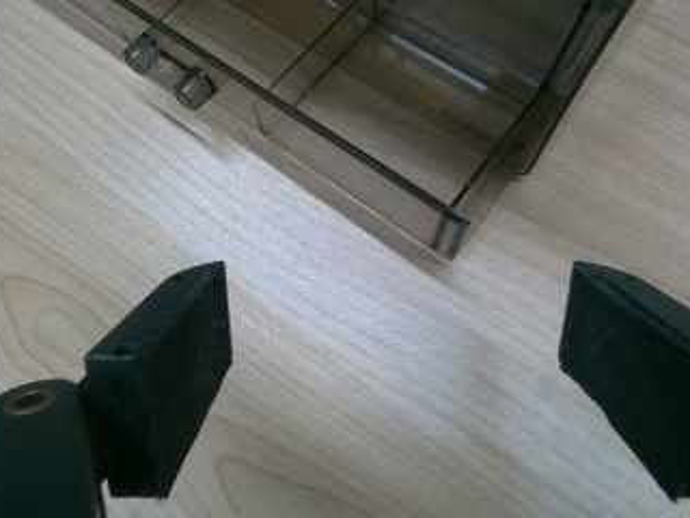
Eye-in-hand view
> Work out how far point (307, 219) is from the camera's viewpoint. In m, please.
It's 0.161 metres away.
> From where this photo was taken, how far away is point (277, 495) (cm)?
Looks like 13.3 centimetres.
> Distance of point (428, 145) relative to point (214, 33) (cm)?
About 10.0 centimetres, straight-line.
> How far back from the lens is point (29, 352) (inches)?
It's roughly 6.0 inches from the lens.
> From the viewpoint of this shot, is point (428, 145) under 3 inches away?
No
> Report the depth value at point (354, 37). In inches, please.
Its depth is about 7.2 inches.
